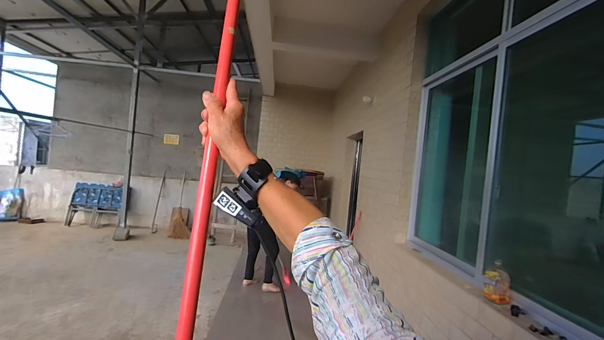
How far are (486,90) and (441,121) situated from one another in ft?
1.94

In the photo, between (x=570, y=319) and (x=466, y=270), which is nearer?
(x=570, y=319)

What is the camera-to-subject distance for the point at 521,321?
1189 millimetres

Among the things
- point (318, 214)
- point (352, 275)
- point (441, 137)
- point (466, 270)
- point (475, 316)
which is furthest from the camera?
point (441, 137)

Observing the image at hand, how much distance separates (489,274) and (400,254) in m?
0.65

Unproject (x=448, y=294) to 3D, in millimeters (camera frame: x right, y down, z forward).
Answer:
(797, 679, 1547)

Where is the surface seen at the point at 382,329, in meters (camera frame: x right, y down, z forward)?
(0.075, 0.149, 0.264)

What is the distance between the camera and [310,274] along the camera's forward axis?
347 millimetres

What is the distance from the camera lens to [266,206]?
0.39m

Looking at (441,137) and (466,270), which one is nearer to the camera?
(466,270)

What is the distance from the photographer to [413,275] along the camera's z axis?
1818mm

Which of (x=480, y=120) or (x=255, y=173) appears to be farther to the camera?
(x=480, y=120)

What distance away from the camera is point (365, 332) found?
0.27 metres

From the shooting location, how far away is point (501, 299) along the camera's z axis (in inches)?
50.39

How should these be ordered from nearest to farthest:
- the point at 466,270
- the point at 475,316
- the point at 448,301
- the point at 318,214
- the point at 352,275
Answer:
the point at 352,275
the point at 318,214
the point at 475,316
the point at 448,301
the point at 466,270

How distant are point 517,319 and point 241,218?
1401 mm

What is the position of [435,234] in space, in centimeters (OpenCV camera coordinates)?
(99.1, 47.5, 210.4)

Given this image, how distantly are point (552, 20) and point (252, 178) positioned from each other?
1.42 m

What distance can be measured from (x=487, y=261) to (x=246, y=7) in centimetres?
239.5

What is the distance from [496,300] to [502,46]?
1.18 metres

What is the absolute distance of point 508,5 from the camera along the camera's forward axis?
1.33 m

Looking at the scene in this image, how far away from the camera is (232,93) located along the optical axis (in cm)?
44.1

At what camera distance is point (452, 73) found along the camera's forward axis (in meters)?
1.78
